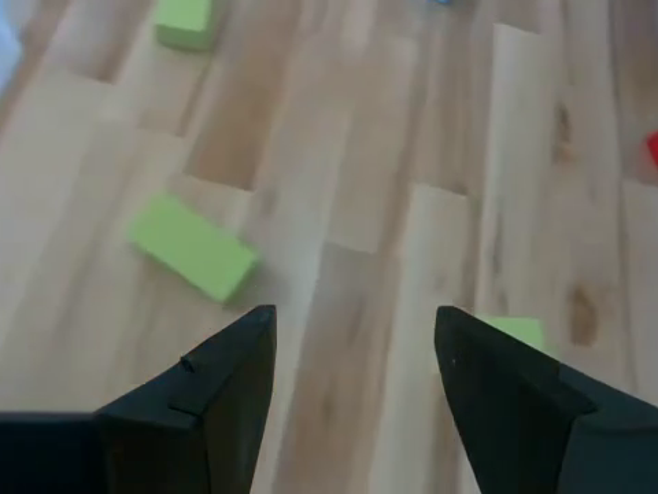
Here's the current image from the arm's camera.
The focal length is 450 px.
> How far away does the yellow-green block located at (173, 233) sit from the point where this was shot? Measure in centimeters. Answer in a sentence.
The range from the camera to the yellow-green block located at (173, 233) is 21.2 cm.
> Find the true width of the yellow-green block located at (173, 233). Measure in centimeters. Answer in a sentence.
The breadth of the yellow-green block located at (173, 233) is about 2.8 cm.
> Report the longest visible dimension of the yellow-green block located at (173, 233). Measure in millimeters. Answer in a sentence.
Measured end to end, the yellow-green block located at (173, 233) is approximately 60 mm.
